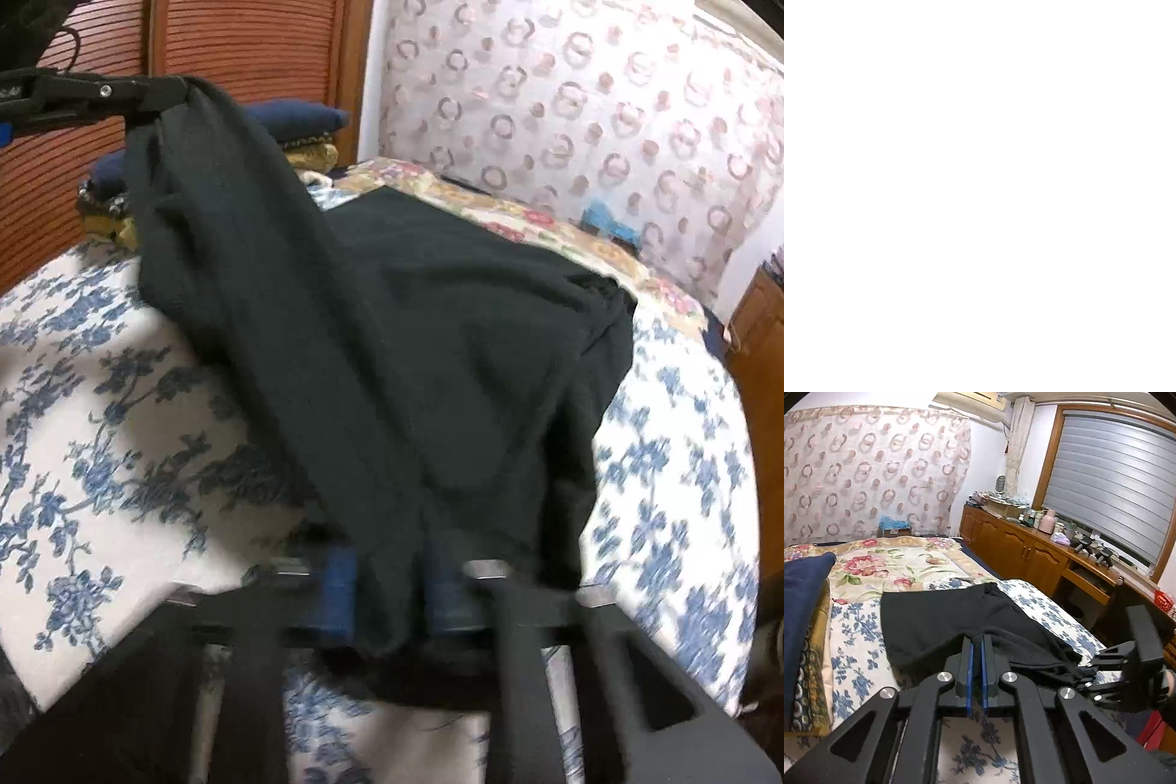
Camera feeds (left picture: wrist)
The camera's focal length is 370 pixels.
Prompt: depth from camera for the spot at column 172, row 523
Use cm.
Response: 12.5

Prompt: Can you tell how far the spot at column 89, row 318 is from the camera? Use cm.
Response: 20.6

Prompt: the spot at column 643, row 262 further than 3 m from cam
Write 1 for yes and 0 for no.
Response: 0

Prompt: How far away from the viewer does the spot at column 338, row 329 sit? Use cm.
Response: 11.3

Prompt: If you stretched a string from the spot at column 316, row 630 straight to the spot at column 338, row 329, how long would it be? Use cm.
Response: 8.4

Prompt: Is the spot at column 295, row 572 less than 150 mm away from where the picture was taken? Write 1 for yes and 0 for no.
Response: 1

